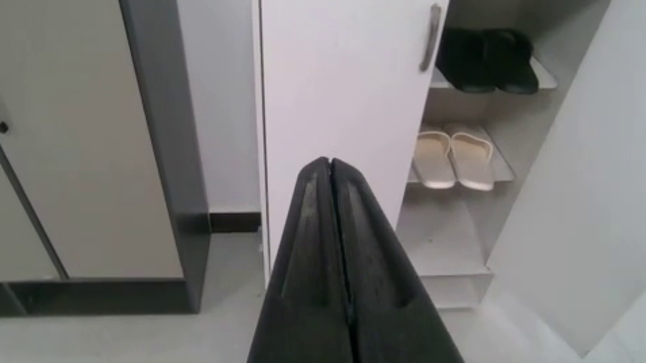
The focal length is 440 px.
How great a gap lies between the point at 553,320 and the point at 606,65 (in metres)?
0.554

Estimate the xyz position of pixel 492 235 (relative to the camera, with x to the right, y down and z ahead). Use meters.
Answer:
(0.393, 0.127, 1.067)

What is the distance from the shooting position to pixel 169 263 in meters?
0.965

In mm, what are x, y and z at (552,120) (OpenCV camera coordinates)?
(414, -111, 837)

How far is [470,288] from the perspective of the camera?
1176mm

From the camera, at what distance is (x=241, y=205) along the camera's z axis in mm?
1280

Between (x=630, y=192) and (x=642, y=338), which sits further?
(x=642, y=338)

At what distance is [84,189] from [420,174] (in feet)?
2.210

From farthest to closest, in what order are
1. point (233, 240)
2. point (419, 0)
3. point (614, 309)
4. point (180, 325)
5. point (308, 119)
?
point (233, 240) > point (180, 325) > point (614, 309) > point (308, 119) > point (419, 0)

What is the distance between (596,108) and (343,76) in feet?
1.395

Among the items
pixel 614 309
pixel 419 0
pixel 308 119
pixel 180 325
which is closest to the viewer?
pixel 419 0

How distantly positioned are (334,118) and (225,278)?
64.0cm

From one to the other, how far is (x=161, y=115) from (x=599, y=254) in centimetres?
85.3

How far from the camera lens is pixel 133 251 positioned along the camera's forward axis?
932 mm

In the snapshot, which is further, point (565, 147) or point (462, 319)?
point (462, 319)

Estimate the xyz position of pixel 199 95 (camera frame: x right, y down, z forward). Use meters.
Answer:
(-0.300, -0.207, 1.047)

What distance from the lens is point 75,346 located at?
3.340ft

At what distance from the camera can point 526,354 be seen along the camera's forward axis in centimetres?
111.4

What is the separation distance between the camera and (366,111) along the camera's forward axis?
2.488 feet

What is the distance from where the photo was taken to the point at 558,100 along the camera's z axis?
815mm

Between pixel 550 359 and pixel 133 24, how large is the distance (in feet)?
3.830

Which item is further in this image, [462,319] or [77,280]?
[462,319]

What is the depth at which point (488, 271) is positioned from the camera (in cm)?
108.0
